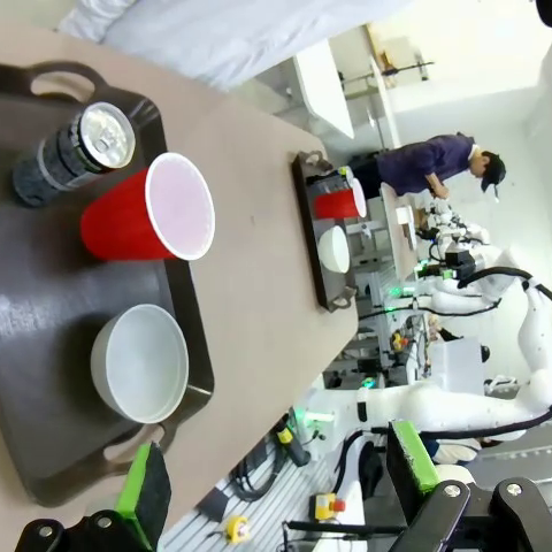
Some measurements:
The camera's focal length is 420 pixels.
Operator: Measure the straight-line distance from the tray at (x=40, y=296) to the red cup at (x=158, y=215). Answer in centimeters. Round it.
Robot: 13 cm
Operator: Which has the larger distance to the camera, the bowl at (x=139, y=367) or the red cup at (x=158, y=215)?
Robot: the bowl
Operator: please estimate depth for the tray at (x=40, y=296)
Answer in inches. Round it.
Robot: 13 in
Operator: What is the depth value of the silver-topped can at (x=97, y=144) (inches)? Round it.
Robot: 11 in
